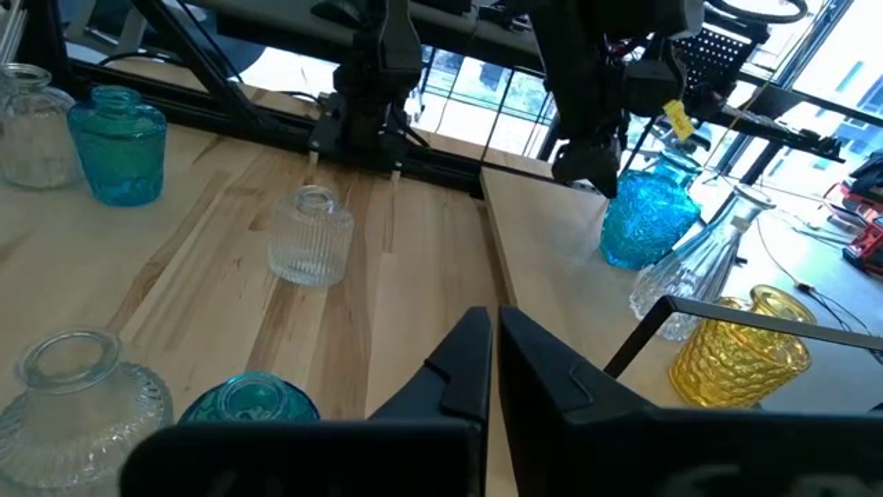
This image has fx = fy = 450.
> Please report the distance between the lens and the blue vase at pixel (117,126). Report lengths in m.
Approximately 0.370 m
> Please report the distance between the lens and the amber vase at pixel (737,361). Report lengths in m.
Approximately 0.325 m
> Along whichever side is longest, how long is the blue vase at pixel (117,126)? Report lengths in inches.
Approximately 4.0 in
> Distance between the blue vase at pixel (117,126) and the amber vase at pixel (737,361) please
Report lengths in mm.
Approximately 525 mm
